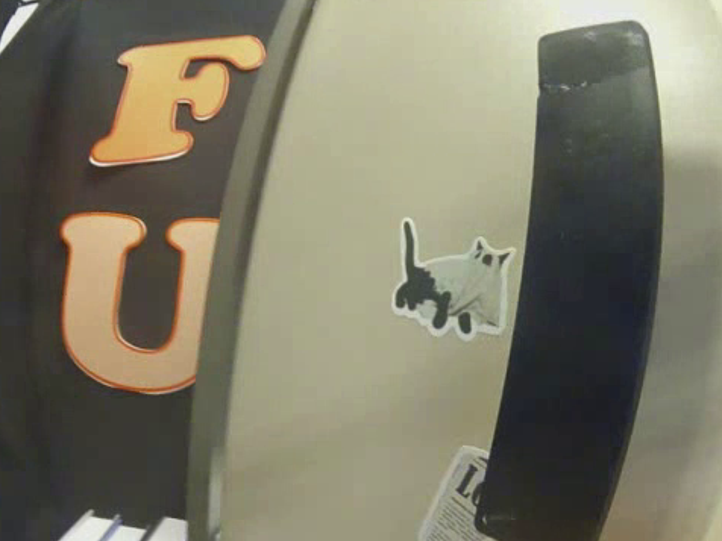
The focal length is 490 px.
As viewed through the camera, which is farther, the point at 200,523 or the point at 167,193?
the point at 167,193

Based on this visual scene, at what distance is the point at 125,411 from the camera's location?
659mm

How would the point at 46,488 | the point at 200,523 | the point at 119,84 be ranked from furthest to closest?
1. the point at 119,84
2. the point at 46,488
3. the point at 200,523

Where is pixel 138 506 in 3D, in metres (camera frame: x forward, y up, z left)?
(0.636, -0.415, 0.368)

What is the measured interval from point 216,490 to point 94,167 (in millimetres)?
692

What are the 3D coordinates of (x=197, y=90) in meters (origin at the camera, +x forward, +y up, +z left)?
(0.762, 0.369, 0.275)

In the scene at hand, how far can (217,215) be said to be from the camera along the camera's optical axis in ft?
2.324

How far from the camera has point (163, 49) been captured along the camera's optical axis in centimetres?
78.6

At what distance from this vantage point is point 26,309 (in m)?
0.674

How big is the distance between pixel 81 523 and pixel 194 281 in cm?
42.4

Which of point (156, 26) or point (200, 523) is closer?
point (200, 523)

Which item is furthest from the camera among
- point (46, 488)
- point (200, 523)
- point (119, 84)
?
point (119, 84)

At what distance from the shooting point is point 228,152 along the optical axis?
733 millimetres

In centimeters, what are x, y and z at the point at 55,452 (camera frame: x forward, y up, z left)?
(64.0, -31.4, 51.8)

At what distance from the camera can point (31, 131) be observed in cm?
72.1

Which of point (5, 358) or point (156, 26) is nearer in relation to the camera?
point (5, 358)

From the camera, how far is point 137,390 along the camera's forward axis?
0.662m

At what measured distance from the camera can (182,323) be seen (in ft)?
2.225

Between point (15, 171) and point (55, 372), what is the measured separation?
0.414 meters

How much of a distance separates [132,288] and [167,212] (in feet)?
0.464

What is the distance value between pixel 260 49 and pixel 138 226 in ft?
1.391

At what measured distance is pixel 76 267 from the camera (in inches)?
26.89

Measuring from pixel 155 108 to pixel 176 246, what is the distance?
0.298 metres
